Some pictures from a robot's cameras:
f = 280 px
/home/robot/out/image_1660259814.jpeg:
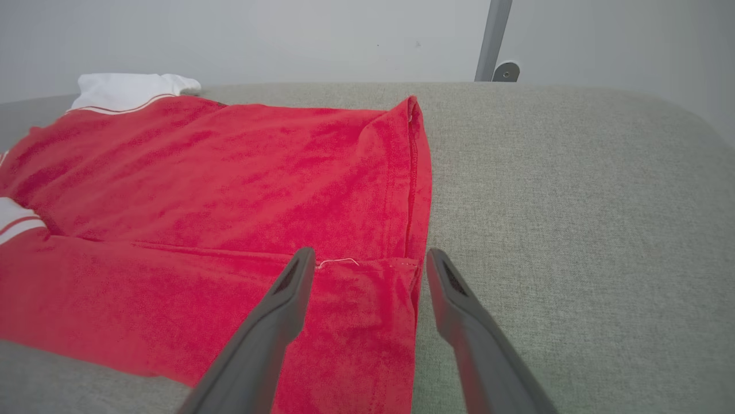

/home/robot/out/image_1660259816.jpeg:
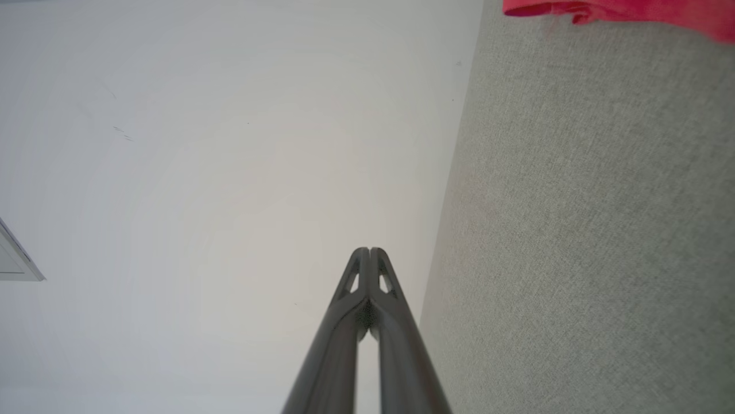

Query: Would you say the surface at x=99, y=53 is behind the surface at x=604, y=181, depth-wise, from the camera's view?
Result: yes
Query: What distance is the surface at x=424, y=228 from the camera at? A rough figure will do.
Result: The range from the camera to the surface at x=424, y=228 is 72 cm.
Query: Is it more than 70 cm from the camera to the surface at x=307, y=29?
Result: no
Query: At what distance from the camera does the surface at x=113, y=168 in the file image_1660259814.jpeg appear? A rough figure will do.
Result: The surface at x=113, y=168 in the file image_1660259814.jpeg sits 25 cm from the camera.
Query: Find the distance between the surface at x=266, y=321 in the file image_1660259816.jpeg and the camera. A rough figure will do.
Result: Measured from the camera, the surface at x=266, y=321 in the file image_1660259816.jpeg is 79 cm away.
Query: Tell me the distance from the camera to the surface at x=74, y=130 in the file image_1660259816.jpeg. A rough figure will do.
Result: Looking through the camera, the surface at x=74, y=130 in the file image_1660259816.jpeg is about 53 cm away.
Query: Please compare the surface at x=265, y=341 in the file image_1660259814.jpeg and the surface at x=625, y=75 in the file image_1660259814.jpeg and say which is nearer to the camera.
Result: For the surface at x=265, y=341 in the file image_1660259814.jpeg versus the surface at x=625, y=75 in the file image_1660259814.jpeg, closer to the camera is the surface at x=265, y=341 in the file image_1660259814.jpeg.
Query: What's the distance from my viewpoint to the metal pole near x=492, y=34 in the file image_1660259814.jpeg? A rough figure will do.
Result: The distance from the camera to the metal pole near x=492, y=34 in the file image_1660259814.jpeg is 44 cm.
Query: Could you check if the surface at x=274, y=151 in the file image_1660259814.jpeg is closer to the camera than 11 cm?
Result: no
